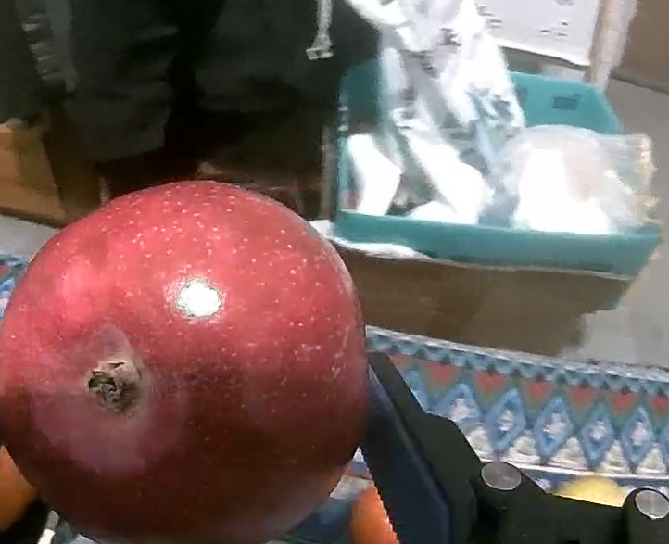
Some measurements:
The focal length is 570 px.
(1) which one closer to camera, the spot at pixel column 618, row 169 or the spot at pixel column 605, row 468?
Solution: spot at pixel column 605, row 468
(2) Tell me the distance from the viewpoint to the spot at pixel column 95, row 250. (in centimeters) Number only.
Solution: 8.8
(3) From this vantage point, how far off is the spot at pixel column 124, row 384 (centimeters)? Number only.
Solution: 8.1
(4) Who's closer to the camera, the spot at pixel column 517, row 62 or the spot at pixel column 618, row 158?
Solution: spot at pixel column 618, row 158
